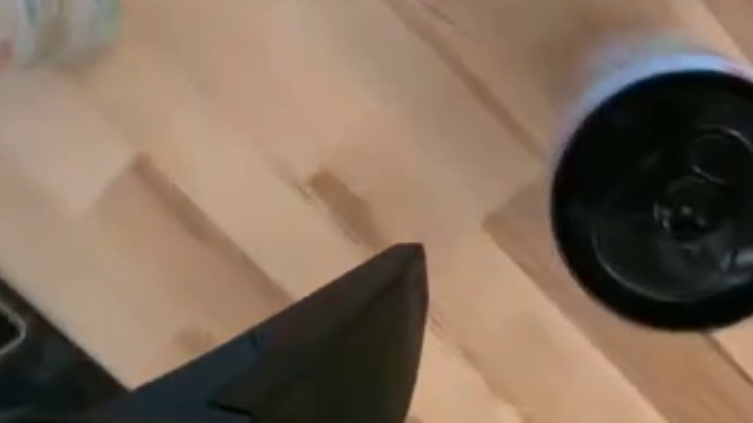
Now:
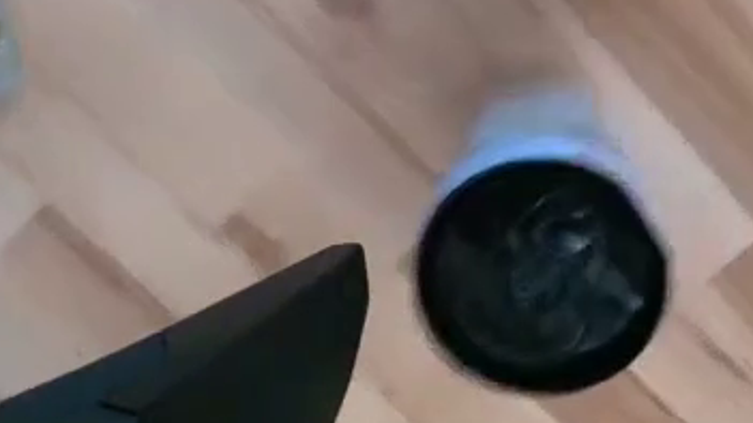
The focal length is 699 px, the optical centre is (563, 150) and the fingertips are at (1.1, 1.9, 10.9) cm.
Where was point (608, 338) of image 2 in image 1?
[750, 276]
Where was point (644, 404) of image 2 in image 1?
[728, 375]
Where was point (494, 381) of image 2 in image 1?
[625, 317]
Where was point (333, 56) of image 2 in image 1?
[423, 6]
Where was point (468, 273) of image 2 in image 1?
[605, 202]
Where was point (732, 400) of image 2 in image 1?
out of view
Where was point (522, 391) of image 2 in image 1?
[651, 330]
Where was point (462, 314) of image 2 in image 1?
[596, 245]
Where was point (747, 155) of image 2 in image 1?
out of view
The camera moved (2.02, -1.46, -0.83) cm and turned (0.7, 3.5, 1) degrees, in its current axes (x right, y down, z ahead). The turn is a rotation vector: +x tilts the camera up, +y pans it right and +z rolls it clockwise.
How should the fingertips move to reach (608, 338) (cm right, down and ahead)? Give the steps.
In image 1: (750, 276)
Lens distortion: small
Without the rotation = (750, 276) rotated by (-0.7, -3.5, -1) degrees = (707, 280)
Shift in x = 707 - 608 = 99 px
Pixels from centre = 707 - 563 = 144 px
Depth = (focal length * move right - pixels from centre * move ahead) / shift = (699 * 2.02 - 144 * (-0.83)) / 99 = (1411.98 - (-119.52)) / 99 = 1531.5 / 99 = 15.5 cm
Right of the camera = (x - centre x) * depth / focal length = (608 - 563) * 15.5 / 699 = 1.0 cm
Down from the camera = (y - centre y) * depth / focal length = (338 - 150) * 15.5 / 699 = 4.2 cm
From the fingertips = (right, down, depth) - fingertips = (1.0, 4.2, 15.5) - (1.1, 1.9, 10.9) = (-0.1, 2.3, 4.6) cm
If I closed now, would that point be between the fingertips? no
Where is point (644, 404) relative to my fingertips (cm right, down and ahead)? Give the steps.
In image 1: (728, 375)
Lens distortion: small
Without the rotation = (728, 375) rotated by (-0.7, -3.5, -1) degrees = (688, 379)
Shift in x = 688 - 644 = 44 px
Pixels from centre = 688 - 563 = 125 px
Depth = (focal length * move right - pixels from centre * move ahead) / shift = (699 * 2.02 - 125 * (-0.83)) / 44 = (1411.98 - (-103.75)) / 44 = 1515.73 / 44 = 34.4 cm
Right of the camera = (x - centre x) * depth / focal length = (644 - 563) * 34.4 / 699 = 4.0 cm
Down from the camera = (y - centre y) * depth / focal length = (404 - 150) * 34.4 / 699 = 12.5 cm
From the fingertips = (right, down, depth) - fingertips = (4.0, 12.5, 34.4) - (1.1, 1.9, 10.9) = (2.9, 10.6, 23.5) cm
If I closed now, would that point be between the fingertips? no
